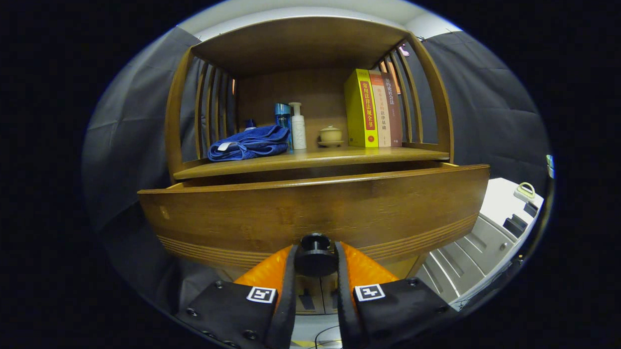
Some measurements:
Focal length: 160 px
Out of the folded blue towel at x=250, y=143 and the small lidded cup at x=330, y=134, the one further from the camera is the small lidded cup.
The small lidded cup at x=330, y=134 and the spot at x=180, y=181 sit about 50.2 centimeters from each other.
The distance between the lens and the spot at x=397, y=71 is 38.1 centimeters.
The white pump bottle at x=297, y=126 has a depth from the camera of 61.0 centimeters.
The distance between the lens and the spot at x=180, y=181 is 26.2 centimeters.
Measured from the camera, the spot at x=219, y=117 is 47.7 centimeters away.
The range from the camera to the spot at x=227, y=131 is 54.1 centimeters.
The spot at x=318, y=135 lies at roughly 66.1 centimeters from the camera.
